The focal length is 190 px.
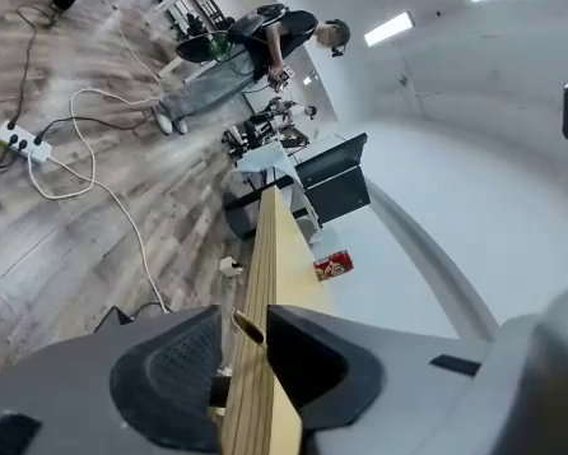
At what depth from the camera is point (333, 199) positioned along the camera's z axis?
1.57m

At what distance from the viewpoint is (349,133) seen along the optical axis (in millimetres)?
3766

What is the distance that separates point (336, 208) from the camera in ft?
5.30

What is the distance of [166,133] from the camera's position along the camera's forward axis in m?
1.20

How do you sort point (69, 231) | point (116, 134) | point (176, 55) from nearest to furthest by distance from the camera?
point (69, 231) → point (116, 134) → point (176, 55)

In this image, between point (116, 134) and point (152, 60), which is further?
point (152, 60)

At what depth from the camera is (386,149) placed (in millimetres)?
2527

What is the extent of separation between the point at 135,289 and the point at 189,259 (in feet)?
1.36

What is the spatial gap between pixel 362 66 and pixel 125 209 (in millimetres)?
5084

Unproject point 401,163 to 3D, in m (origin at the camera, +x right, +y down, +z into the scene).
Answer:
(1.420, -0.719, 2.121)

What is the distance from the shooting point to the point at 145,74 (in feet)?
3.69

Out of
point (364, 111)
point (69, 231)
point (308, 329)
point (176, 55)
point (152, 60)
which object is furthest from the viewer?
point (364, 111)

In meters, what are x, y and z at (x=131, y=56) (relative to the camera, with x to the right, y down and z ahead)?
(-1.262, -1.516, 0.968)

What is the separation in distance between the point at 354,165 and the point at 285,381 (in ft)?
5.08

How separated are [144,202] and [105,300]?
54.4cm

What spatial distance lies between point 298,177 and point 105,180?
3.785 feet

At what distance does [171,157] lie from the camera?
118.8cm

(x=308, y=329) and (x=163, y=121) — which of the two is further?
(x=163, y=121)

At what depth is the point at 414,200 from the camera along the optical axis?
1.61m

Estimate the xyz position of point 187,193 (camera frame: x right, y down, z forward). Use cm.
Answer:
(-68.9, -24.6, 125.5)

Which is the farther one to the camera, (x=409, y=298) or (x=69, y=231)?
(x=409, y=298)

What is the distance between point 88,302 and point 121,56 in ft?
5.98

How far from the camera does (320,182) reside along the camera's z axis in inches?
58.61
